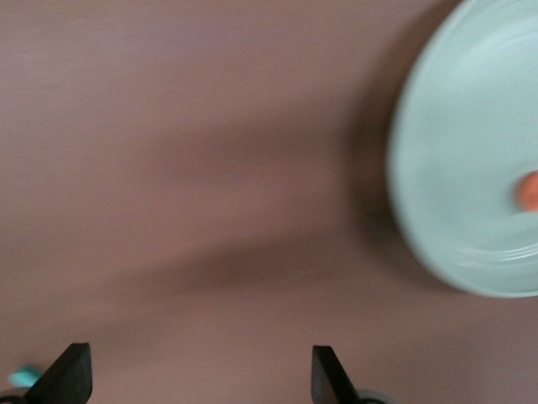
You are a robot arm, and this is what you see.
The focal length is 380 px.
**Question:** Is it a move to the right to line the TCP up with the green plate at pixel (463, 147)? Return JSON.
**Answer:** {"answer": true}

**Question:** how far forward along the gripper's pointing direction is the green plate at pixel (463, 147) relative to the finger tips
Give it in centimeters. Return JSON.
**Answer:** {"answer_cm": 7.4}

